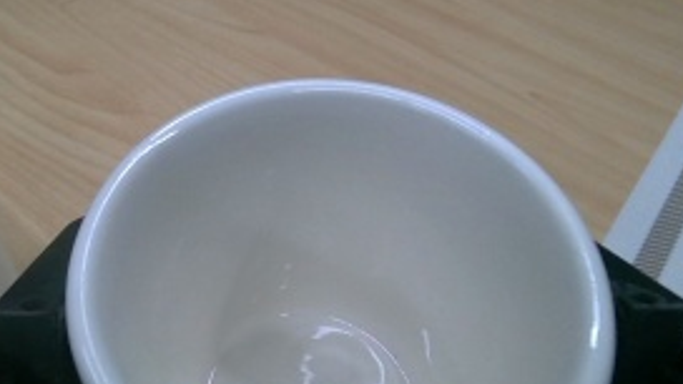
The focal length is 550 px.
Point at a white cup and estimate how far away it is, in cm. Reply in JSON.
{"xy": [337, 287], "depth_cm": 11.0}
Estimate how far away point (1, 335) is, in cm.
6.8
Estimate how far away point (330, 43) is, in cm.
33.9
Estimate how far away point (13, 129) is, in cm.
29.0
